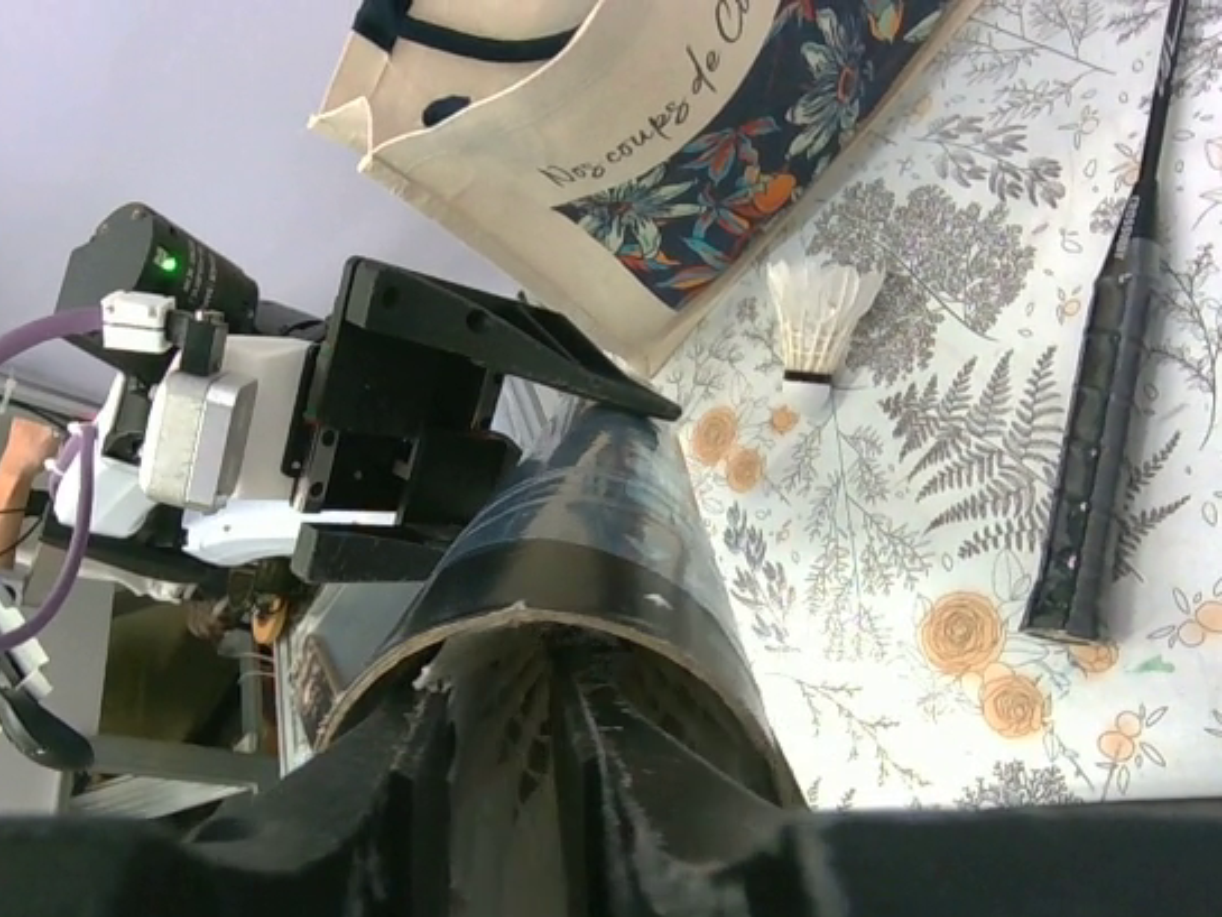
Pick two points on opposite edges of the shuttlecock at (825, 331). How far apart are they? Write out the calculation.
Real span ≈ 6.8 cm
Endpoints: (825, 265), (825, 391)
Span in pixels = 391 - 265 = 126 px
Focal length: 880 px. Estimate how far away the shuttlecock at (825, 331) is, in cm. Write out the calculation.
Distance from the camera = focal length · real span / span in pixels = 880 · 6.8 / 126 = 47.5 cm
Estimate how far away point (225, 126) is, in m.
0.66
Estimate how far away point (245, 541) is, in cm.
61.5
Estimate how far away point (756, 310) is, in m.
0.57
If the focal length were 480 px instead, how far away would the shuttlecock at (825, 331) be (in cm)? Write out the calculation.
Distance from the camera = focal length · real span / span in pixels = 480 · 6.8 / 126 = 25.9 cm
